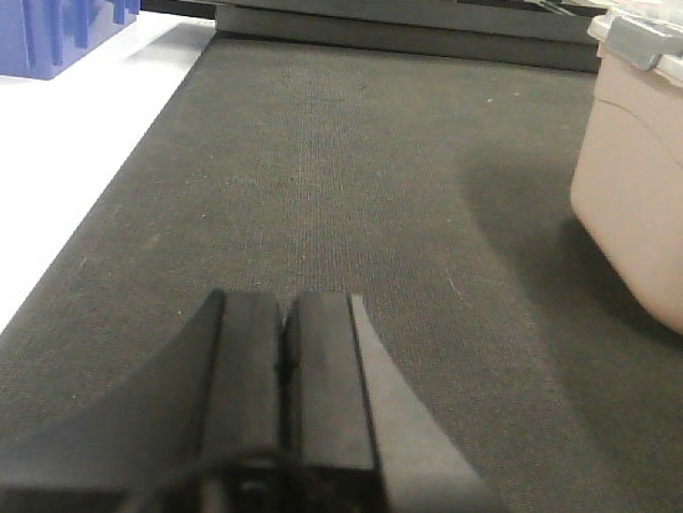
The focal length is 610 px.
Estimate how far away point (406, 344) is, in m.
0.33
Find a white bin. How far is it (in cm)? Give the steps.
Pixel: (626, 194)
Endpoints: (627, 13), (627, 283)
Span in the image = 283 - 13 = 270 px
Actual span ≈ 17.3 cm
Distance = focal length · actual span / span in the image = 610 · 17.3 / 270 = 39.1 cm
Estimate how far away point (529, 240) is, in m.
0.45
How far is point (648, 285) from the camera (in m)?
0.36
